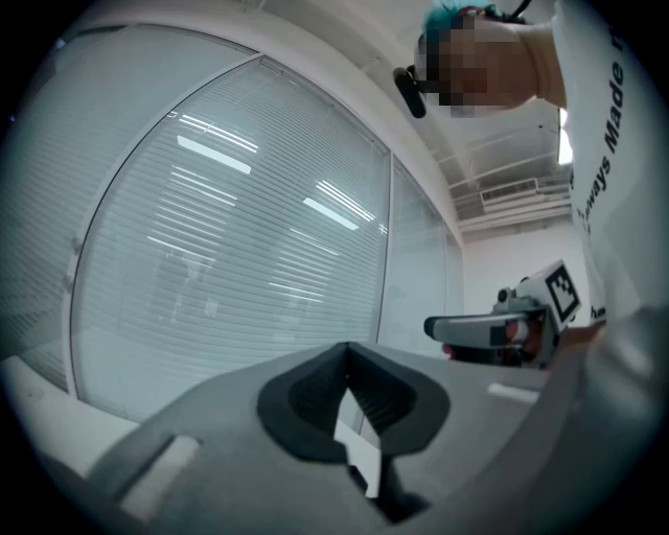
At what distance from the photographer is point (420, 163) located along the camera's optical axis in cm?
183.3

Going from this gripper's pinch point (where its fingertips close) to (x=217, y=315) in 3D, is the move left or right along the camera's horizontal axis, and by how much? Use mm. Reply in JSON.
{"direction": "left", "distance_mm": 408}

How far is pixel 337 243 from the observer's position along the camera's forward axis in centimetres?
79.6

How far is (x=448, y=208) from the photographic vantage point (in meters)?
2.465

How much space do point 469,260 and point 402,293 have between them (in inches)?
108.44

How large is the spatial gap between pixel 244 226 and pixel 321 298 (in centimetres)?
44.2

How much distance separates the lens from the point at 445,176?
8.529ft

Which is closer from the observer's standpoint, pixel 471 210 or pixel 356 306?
pixel 356 306

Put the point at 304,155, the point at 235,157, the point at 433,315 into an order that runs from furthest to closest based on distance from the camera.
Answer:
1. the point at 433,315
2. the point at 304,155
3. the point at 235,157

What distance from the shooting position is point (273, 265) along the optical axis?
0.588 m

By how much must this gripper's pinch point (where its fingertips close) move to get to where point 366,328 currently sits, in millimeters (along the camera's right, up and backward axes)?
(167, -304, -763)

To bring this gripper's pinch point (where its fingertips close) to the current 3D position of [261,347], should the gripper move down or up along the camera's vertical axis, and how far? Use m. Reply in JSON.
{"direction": "down", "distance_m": 0.249}

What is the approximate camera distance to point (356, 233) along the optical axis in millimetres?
893

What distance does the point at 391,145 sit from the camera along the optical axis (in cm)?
133.6

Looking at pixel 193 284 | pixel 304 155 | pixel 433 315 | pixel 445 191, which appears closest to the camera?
pixel 193 284

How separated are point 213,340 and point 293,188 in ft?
2.261

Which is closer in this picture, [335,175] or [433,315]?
[335,175]

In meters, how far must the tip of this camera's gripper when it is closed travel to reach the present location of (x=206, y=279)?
0.550

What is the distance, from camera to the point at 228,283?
1.583ft

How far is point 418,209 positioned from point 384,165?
2.014ft

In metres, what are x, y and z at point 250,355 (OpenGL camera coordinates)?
(-0.316, -0.327, -0.495)

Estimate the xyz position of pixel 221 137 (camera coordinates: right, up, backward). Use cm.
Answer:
(-48.5, 54.9, -46.1)

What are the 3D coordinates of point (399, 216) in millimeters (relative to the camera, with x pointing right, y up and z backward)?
(531, 423, -1232)

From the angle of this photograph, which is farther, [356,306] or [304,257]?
[356,306]

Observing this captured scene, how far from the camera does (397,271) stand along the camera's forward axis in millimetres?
1125

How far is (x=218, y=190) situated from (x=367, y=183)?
35.37 inches

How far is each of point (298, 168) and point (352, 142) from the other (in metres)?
0.600
